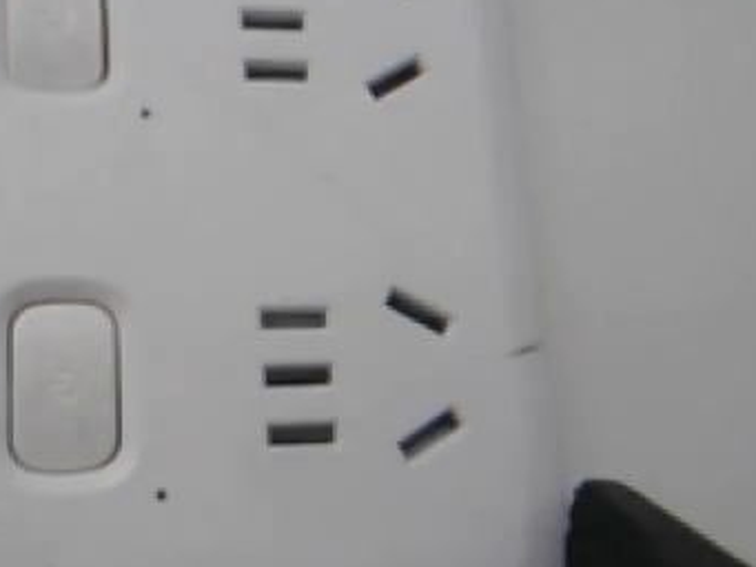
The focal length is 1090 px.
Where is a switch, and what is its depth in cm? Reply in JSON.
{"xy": [63, 342], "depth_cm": 11.4}
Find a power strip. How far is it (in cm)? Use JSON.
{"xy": [233, 435], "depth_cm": 11.4}
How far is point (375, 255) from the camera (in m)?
0.12
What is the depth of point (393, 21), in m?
0.13
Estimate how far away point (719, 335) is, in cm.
16.0
